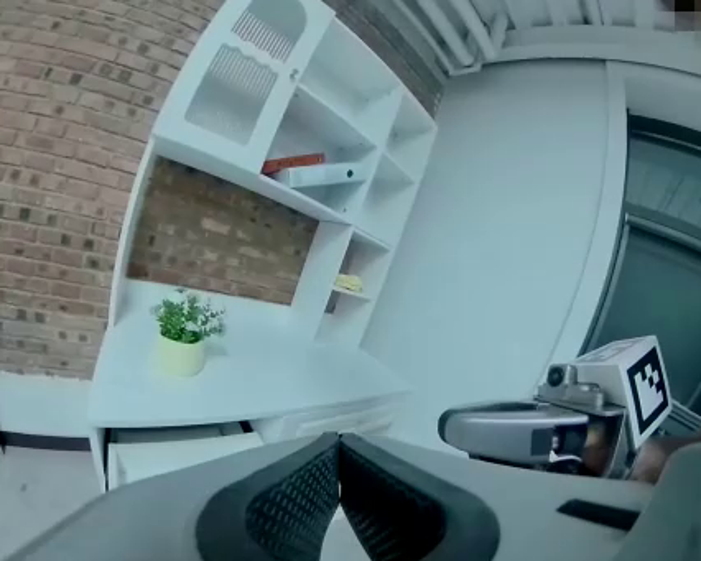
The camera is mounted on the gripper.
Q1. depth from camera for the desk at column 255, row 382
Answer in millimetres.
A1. approx. 560mm

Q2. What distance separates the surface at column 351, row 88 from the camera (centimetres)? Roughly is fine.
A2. approx. 100cm

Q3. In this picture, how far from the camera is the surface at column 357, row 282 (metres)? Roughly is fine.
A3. approx. 1.07m

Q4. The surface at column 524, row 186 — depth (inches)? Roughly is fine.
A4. approx. 42in

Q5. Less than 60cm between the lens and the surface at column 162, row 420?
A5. yes

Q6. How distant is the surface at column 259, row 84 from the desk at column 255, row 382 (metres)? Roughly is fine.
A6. approx. 0.81m

